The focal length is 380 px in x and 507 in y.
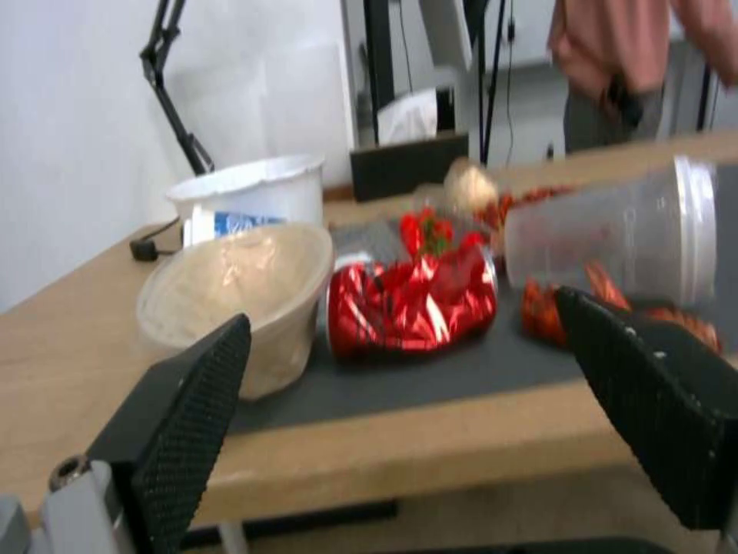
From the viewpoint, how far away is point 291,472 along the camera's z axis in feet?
0.753

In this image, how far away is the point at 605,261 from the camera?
29.8cm

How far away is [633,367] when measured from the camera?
0.085m

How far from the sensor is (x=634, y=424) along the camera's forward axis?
0.085 m

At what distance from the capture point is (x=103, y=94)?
0.787 m

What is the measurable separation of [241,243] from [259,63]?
504 mm

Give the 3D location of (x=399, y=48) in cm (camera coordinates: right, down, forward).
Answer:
(19.1, -115.0, 242.8)

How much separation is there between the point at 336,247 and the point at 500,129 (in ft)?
8.990

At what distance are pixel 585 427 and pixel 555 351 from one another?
6.5 centimetres

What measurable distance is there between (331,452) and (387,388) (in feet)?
0.194

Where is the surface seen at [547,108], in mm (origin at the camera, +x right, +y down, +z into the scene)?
(1359, -1012, 2858)

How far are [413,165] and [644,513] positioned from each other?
96.4 cm

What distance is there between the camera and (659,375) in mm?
77

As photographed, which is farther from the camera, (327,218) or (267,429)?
(327,218)

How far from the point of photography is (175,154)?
83.0cm

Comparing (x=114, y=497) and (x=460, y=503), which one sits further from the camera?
(x=460, y=503)

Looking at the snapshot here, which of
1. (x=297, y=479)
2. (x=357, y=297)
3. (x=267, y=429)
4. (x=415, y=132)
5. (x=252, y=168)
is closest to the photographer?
(x=297, y=479)

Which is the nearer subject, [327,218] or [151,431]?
[151,431]

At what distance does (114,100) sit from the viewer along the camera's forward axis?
2.595 ft

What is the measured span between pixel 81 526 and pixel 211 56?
0.857 m

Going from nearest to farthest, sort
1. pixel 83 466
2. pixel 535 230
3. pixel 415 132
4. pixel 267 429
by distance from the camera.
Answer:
1. pixel 83 466
2. pixel 267 429
3. pixel 535 230
4. pixel 415 132

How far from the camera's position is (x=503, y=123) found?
113.66 inches

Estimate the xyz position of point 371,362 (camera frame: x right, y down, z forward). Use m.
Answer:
(0.001, 0.047, 0.304)
